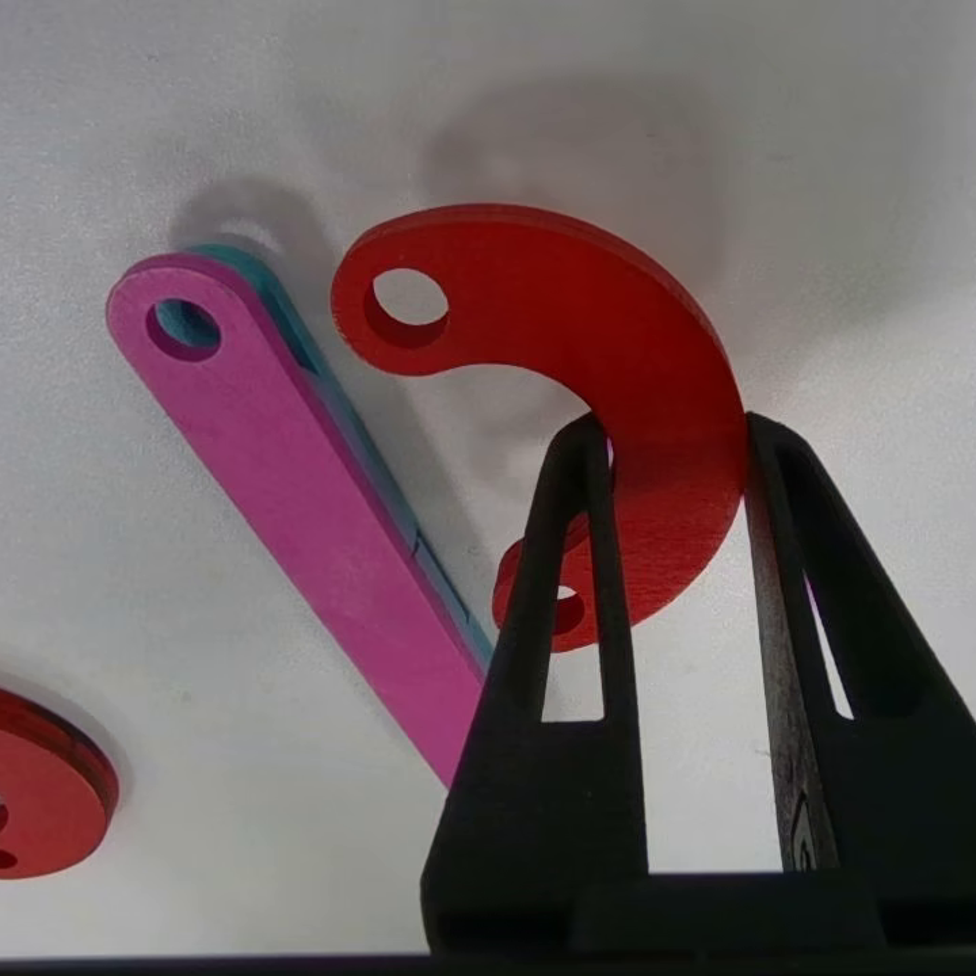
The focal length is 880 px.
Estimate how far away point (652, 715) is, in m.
0.196
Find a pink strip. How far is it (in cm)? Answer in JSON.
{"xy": [229, 388], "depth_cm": 12.2}
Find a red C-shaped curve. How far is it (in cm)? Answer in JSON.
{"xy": [574, 309], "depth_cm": 10.9}
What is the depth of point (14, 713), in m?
0.176
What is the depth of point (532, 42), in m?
0.108
